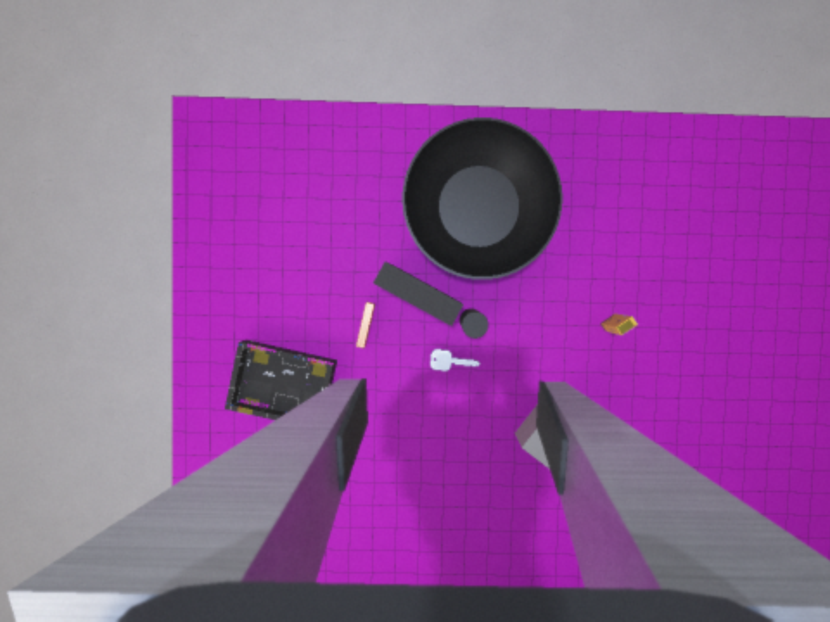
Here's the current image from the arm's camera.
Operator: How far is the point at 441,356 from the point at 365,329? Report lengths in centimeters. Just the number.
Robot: 9
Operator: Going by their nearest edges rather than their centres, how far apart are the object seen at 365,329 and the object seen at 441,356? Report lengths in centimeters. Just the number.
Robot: 7
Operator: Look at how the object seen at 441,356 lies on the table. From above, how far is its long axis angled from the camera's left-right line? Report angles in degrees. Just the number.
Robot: 6
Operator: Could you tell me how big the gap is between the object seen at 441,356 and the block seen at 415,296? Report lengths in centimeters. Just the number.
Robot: 3
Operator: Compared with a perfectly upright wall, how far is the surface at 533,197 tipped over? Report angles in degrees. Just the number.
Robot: 44
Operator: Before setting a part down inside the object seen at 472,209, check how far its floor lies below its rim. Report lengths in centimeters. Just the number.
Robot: 5
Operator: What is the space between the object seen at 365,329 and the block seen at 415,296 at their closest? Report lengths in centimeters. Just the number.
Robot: 2
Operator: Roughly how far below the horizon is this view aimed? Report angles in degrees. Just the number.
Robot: 86
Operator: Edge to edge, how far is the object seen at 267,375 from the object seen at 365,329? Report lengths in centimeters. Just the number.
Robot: 3
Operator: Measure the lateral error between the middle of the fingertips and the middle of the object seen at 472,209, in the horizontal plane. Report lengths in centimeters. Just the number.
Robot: 13
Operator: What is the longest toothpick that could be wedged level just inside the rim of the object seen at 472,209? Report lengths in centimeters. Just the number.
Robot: 16
